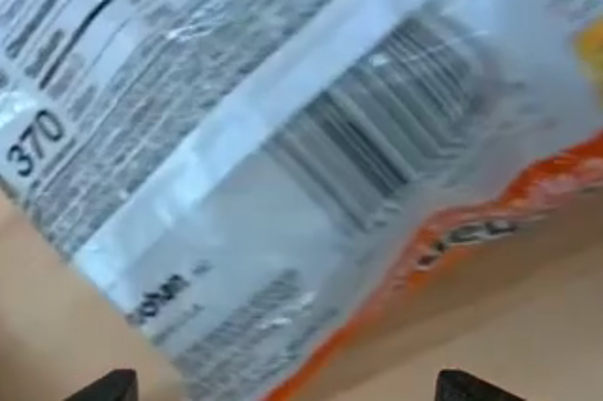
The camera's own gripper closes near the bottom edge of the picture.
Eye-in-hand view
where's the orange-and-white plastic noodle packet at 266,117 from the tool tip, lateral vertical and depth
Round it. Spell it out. Zero inches left / two inches up / zero inches forward
